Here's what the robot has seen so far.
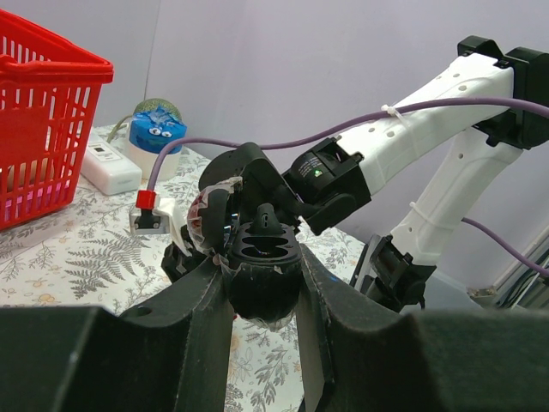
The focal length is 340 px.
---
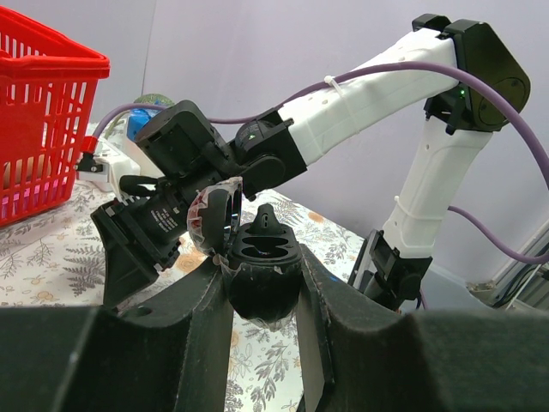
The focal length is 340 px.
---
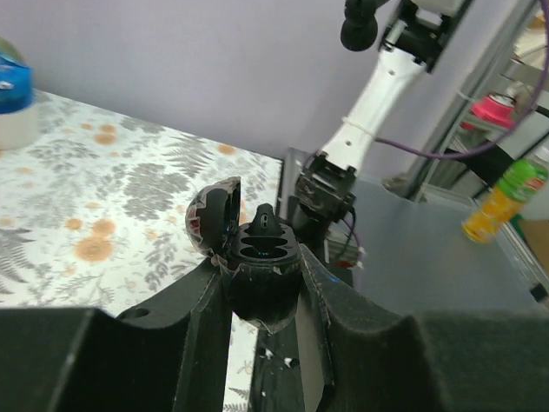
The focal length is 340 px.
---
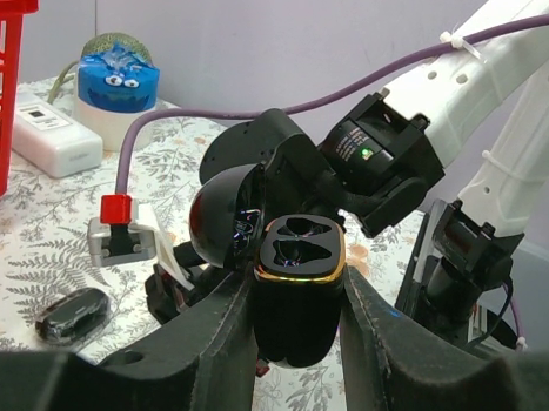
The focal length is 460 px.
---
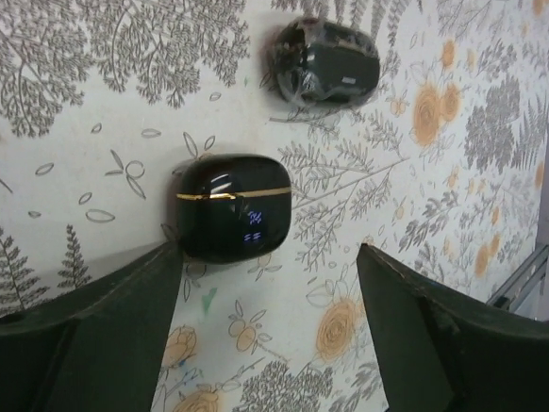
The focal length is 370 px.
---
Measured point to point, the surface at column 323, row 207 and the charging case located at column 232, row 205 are 3.5 inches apart.
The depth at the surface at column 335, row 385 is 9.9 inches.
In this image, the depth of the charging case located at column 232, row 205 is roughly 5.4 inches.
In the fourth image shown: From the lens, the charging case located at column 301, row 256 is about 5.0 inches away.
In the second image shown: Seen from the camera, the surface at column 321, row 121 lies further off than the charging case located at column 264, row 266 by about 9.6 inches.
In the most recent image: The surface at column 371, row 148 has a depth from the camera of 9.4 inches.
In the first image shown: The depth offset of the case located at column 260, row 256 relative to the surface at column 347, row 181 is -8.9 inches.
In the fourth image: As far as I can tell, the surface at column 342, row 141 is 13.3 inches from the camera.
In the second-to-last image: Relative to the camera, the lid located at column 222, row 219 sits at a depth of 4.9 inches.
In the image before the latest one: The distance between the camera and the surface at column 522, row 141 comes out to 16.7 inches.
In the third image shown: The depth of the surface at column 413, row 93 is 27.8 inches.
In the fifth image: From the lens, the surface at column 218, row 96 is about 6.2 inches away.
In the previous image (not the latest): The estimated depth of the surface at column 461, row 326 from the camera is 21.1 inches.
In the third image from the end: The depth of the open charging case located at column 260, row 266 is 3.9 inches.
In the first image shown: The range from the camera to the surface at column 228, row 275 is 4.2 inches.
